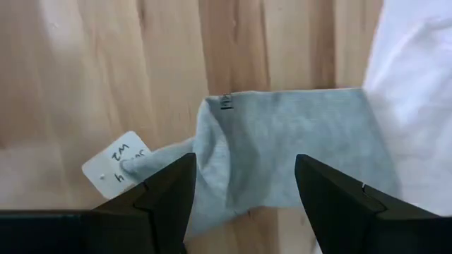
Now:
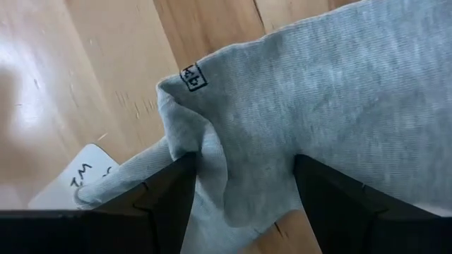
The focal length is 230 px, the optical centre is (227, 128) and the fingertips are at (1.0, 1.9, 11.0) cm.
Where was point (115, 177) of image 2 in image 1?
[152, 158]
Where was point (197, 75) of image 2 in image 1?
[229, 100]
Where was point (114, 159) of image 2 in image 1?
[146, 145]
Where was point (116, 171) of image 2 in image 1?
[152, 153]
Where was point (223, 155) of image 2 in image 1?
[229, 159]
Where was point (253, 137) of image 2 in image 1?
[246, 151]
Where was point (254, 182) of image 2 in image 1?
[241, 182]
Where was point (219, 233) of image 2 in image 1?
[210, 209]
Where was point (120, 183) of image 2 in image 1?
[154, 162]
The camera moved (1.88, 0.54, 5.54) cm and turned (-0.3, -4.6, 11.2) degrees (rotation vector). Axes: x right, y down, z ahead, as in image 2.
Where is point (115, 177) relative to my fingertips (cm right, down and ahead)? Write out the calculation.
In image 1: (152, 158)
Lens distortion: small
Corrected for the turn = (152, 158) rotated by (0.3, 4.6, -11.2) degrees = (179, 168)
Parallax in x = 179 − 115 = 64 px
Pixels from centre = 179 − 227 = -48 px
Depth = (focal length × move right − pixels from centre × move ahead) ÷ parallax = (230 × 1.88 − (-48) × 5.54) ÷ 64 = (432.4 − (-265.92)) ÷ 64 = 698.32 ÷ 64 = 10.9 cm
Right of the camera = (x − centre x) × depth ÷ focal length = (115 − 227) × 10.9 ÷ 230 = -5.3 cm
Down from the camera = (y − centre y) × depth ÷ focal length = (177 − 128) × 10.9 ÷ 230 = 2.3 cm
Offset = (right, down, depth) − fingertips = (-5.3, 2.3, 10.9) − (1.0, 1.9, 11.0) = (-6.3, 0.4, -0.1) cm
Is that point where the fingertips would close? no
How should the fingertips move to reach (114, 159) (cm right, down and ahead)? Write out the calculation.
In image 1: (146, 145)
Lens distortion: small
Corrected for the turn = (146, 145) rotated by (0.3, 4.6, -11.2) degrees = (171, 157)
Parallax in x = 171 − 114 = 57 px
Pixels from centre = 171 − 227 = -56 px
Depth = (focal length × move right − pixels from centre × move ahead) ÷ parallax = (230 × 1.88 − (-56) × 5.54) ÷ 57 = (432.4 − (-310.24)) ÷ 57 = 742.64 ÷ 57 = 13.0 cm
Right of the camera = (x − centre x) × depth ÷ focal length = (114 − 227) × 13.0 ÷ 230 = -6.4 cm
Down from the camera = (y − centre y) × depth ÷ focal length = (159 − 128) × 13.0 ÷ 230 = 1.8 cm
Offset = (right, down, depth) − fingertips = (-6.4, 1.8, 13.0) − (1.0, 1.9, 11.0) = (-7.4, -0.1, 2.0) cm
Is that point where the fingertips would close? no
